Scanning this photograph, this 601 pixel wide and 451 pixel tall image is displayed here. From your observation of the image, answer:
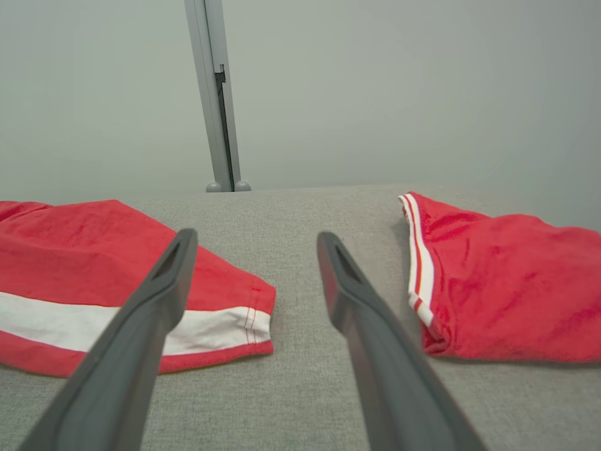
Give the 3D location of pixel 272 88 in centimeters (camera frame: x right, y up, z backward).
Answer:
(-5.7, 27.4, -60.3)

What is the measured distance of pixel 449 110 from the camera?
25.33 inches

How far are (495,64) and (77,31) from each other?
0.791 m

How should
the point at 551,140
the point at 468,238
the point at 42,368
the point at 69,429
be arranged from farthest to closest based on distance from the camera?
the point at 551,140 > the point at 468,238 > the point at 42,368 > the point at 69,429

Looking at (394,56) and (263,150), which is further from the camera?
(263,150)

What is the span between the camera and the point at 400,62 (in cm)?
58.9

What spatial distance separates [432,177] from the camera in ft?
2.386

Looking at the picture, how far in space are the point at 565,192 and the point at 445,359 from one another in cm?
76.4

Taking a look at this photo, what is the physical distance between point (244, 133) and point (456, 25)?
1.424 ft

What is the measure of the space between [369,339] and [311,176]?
65.9 centimetres

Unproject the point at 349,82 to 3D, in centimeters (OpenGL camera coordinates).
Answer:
(9.3, 27.9, -60.4)

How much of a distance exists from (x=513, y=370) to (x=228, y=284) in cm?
19.9

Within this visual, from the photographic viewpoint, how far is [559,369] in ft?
0.703

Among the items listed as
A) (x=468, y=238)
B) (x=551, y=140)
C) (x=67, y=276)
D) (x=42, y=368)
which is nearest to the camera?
(x=42, y=368)

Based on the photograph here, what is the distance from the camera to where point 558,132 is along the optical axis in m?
0.675

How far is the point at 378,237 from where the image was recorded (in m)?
0.328

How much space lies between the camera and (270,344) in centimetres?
20.7

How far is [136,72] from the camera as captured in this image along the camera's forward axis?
566 mm

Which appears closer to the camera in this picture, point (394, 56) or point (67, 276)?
point (67, 276)

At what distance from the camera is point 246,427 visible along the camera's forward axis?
0.174m

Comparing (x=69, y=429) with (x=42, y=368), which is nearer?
(x=69, y=429)

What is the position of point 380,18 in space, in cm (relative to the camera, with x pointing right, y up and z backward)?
(14.0, 36.5, -54.7)

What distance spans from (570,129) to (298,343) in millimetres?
768
